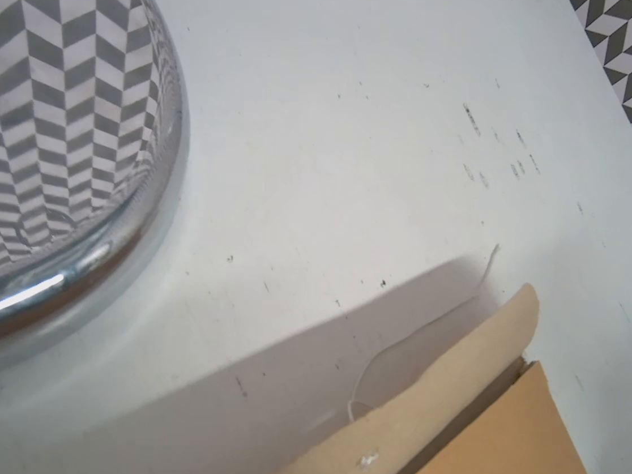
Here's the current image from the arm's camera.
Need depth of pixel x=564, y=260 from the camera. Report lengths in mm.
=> 271 mm
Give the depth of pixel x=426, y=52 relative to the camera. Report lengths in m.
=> 0.275 m
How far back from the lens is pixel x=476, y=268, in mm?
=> 209 mm
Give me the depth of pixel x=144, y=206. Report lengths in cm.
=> 10.0 cm
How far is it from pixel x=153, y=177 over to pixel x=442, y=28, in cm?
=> 26.7 cm
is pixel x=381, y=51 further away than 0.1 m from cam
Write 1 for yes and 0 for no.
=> 1
